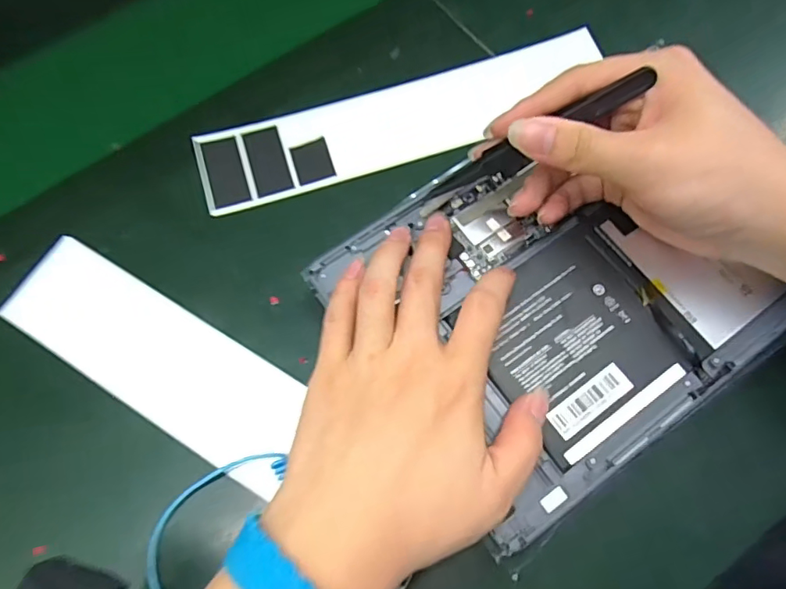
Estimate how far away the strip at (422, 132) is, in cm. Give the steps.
Endpoints: (199, 171), (601, 57)
Physical size ~ 26.1 cm
Size in the image = sqrt((601 - 199)**2 + (171 - 57)**2) = 418 px
Focal length ~ 530 px
Depth = focal length * physical size / size in the image = 530 * 26.1 / 418 = 33.1 cm
